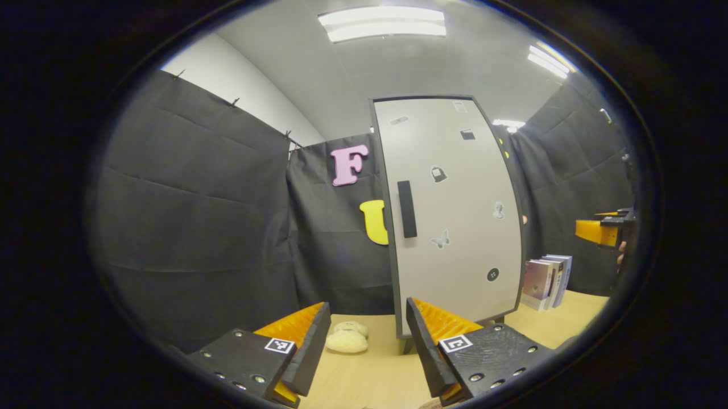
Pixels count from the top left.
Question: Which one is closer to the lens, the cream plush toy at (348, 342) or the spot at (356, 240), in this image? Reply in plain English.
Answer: Of the two, the cream plush toy at (348, 342) and the spot at (356, 240), the one nearest the camera is the cream plush toy at (348, 342).

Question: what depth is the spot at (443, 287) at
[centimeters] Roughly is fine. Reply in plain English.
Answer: From the lens, the spot at (443, 287) is about 37 cm away.

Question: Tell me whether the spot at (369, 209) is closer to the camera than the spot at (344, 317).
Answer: no

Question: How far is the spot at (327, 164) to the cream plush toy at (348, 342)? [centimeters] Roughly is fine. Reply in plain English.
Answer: The 3D distance between the spot at (327, 164) and the cream plush toy at (348, 342) comes to 132 cm.

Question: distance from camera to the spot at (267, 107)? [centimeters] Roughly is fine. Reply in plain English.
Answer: From where the picture was taken, the spot at (267, 107) is about 165 cm away.

